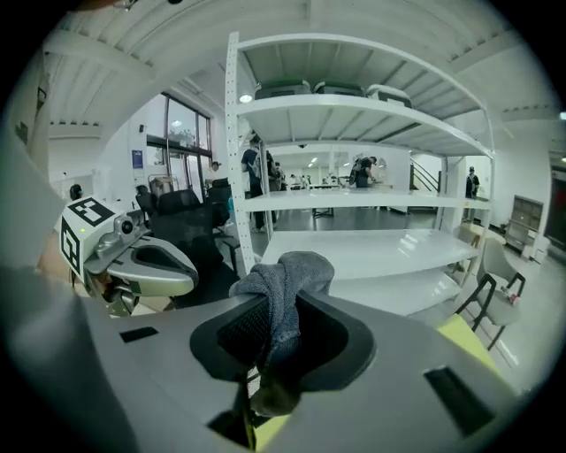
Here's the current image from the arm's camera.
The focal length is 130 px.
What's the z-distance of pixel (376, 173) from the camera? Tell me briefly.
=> Roughly 3372 millimetres.
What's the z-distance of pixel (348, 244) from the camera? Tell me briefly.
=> Roughly 903 millimetres.
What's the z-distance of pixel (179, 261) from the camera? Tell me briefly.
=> Roughly 138 millimetres.
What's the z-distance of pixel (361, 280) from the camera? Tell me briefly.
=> Roughly 615 millimetres.
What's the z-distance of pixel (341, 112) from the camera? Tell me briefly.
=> Roughly 500 millimetres.
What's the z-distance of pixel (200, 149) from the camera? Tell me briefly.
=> Roughly 4504 millimetres.
